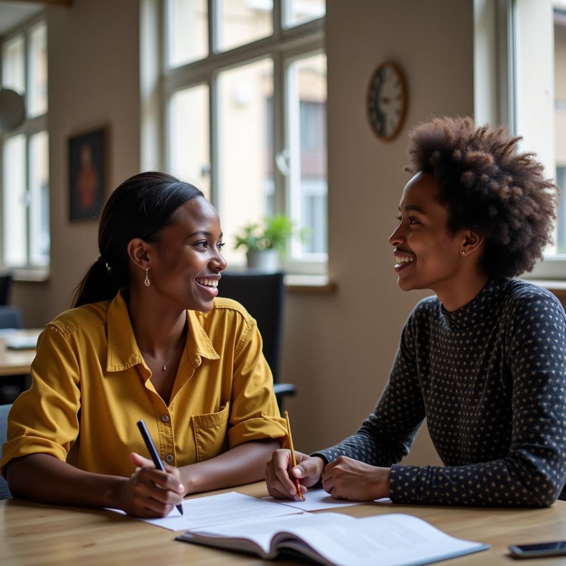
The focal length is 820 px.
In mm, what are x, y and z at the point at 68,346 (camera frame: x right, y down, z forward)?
(-422, 125, 1612)

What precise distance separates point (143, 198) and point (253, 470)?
0.63 metres

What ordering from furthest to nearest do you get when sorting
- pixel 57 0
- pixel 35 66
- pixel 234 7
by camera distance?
pixel 35 66 → pixel 57 0 → pixel 234 7

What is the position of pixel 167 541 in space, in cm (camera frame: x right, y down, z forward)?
(-17, 37, 118)

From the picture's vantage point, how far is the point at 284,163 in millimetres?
4121

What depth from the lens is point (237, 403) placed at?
5.73 feet

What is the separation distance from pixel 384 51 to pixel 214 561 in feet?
8.33

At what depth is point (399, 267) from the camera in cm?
172

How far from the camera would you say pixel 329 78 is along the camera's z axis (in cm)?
352

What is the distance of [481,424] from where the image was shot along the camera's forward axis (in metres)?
1.57

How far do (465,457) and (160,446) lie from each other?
613 mm

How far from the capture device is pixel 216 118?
464cm

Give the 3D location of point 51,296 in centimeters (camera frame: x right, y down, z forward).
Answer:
(-183, 11, 646)

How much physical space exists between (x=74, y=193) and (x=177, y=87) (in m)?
1.55

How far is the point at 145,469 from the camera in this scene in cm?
133

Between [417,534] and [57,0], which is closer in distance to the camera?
[417,534]

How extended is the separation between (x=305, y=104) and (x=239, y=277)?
1.48 metres

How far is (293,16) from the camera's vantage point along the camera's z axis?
4.10 metres

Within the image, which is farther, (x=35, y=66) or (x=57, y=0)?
(x=35, y=66)

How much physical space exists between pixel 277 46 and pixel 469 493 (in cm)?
317

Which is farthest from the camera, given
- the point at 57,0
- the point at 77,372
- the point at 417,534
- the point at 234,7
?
the point at 57,0

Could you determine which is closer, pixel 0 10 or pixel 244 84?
pixel 244 84

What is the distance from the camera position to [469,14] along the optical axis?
2846mm
